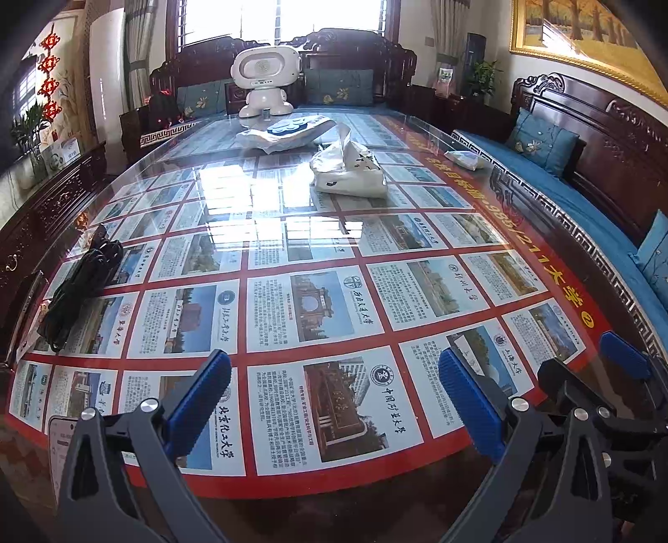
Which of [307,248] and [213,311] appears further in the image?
[307,248]

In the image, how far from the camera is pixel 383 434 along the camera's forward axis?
13.0 cm

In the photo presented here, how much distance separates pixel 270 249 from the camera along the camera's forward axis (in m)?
0.242

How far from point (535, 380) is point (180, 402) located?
0.761ft

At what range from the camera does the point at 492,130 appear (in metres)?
1.246

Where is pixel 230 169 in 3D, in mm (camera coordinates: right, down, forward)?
(-184, -190, 392)

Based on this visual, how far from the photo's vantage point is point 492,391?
0.239 feet

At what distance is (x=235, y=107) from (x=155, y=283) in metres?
1.551

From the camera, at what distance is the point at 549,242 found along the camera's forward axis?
29.5cm

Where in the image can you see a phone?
(63, 443)

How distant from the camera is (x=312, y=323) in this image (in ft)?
0.606

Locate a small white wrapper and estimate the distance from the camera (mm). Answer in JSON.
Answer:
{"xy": [463, 158], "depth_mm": 470}

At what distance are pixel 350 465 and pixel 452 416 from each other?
0.238 feet

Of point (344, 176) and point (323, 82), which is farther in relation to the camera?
point (323, 82)

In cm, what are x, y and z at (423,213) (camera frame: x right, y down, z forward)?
(11.3, -8.3, 30.8)

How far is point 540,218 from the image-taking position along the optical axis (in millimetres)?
352

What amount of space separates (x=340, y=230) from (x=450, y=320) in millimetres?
144

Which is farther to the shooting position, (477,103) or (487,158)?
(477,103)

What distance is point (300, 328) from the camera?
0.594 feet
